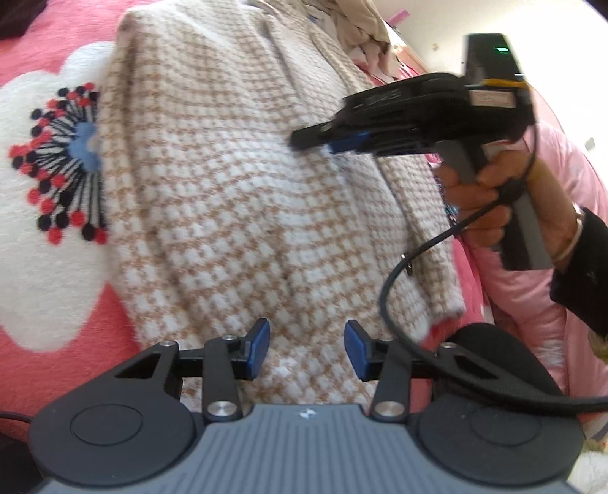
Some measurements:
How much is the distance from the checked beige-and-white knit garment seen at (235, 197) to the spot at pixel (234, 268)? 4.7 cm
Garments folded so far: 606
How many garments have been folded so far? 606 garments
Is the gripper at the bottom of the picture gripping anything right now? No, its jaws are open with nothing gripped between them.
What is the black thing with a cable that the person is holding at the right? A handheld gripper device
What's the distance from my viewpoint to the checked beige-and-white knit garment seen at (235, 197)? 17.4 cm
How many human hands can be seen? One hand is visible.
